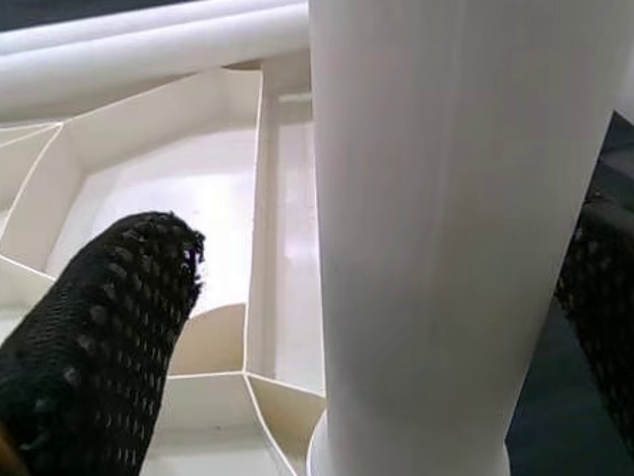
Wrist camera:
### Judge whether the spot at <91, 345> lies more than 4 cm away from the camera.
Yes.

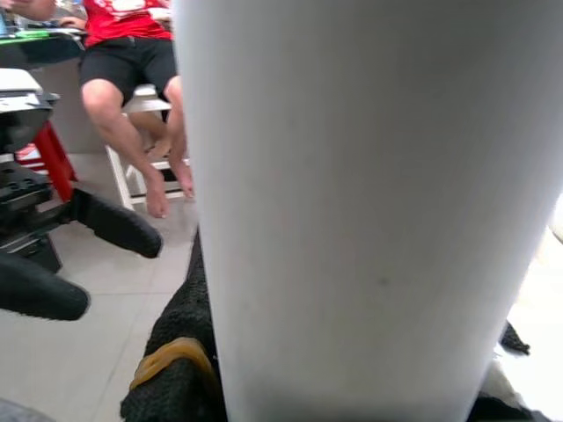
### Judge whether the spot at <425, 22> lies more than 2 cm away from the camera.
Yes.

